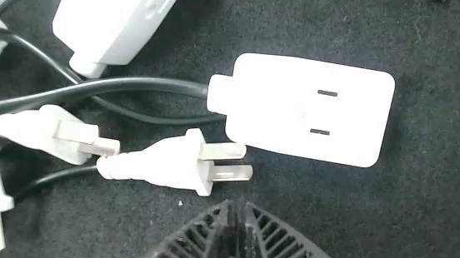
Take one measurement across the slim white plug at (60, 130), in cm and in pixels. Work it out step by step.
Real span ≈ 1.5 cm
Endpoints: (52, 154), (67, 111)
Span in pixels = √((67 - 52)² + (154 - 111)²) = 46 px
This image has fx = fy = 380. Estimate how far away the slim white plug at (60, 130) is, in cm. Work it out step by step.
Distance from the camera = focal length × real span / span in pixels = 380 × 1.5 / 46 = 12.4 cm
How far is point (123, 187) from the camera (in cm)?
13.9
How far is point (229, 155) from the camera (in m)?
0.121
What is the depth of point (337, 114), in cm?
11.5
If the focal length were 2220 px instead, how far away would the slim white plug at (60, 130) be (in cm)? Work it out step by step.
Distance from the camera = focal length × real span / span in pixels = 2220 × 1.5 / 46 = 72.4 cm
